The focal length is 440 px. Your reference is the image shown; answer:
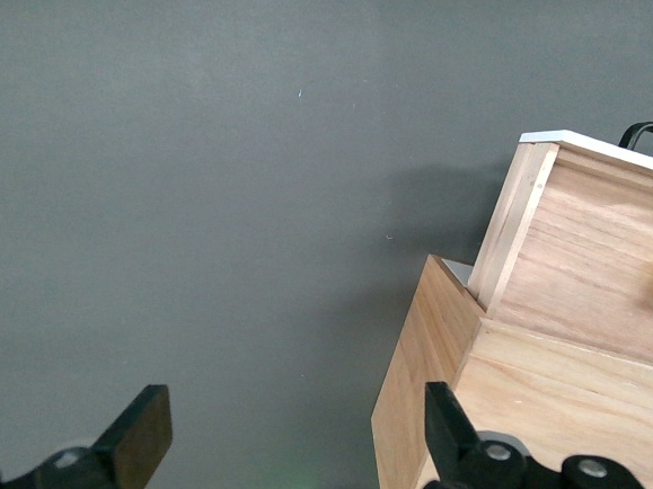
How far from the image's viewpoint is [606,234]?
0.432 m

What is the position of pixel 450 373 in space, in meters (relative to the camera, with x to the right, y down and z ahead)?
(0.110, 0.115, 0.386)

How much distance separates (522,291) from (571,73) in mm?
265

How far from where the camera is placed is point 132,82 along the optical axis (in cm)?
51.4

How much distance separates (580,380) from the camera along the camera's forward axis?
364 millimetres

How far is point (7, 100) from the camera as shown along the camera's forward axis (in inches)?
20.54

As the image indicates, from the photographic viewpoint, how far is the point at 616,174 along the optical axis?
37.9 cm

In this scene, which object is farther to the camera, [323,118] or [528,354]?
[323,118]

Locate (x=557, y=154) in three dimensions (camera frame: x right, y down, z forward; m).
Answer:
(0.201, -0.078, 0.378)

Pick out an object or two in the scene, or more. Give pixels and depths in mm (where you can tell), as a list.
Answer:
- cabinet (464, 398)
- drawer (594, 254): 437 mm

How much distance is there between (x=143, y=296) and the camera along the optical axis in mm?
583

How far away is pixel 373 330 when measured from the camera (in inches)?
23.20

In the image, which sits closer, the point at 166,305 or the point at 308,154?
the point at 308,154

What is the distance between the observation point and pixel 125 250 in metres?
0.567

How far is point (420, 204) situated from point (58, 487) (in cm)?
49.3

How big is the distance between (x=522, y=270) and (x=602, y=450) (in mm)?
173

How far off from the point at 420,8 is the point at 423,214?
23.6 centimetres

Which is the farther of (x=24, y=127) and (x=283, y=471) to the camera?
(x=283, y=471)
